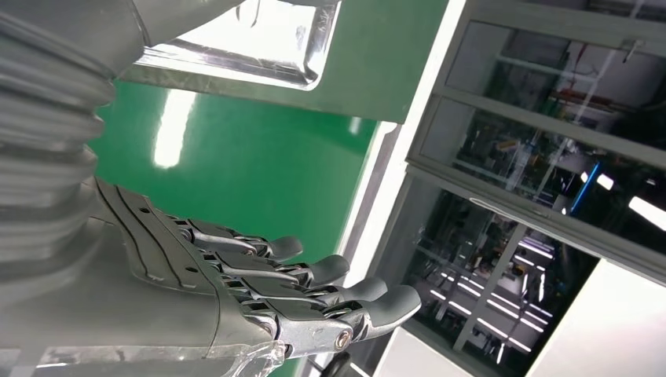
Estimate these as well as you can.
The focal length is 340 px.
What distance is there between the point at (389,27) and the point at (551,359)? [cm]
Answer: 290.5 centimetres.
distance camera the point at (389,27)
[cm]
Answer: 58.6 centimetres.
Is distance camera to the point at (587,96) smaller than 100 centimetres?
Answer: No.
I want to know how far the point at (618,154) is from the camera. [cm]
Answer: 235.1 centimetres.
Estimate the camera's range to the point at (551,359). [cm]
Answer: 250.6 centimetres.
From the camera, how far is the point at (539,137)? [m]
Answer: 2.580 metres.
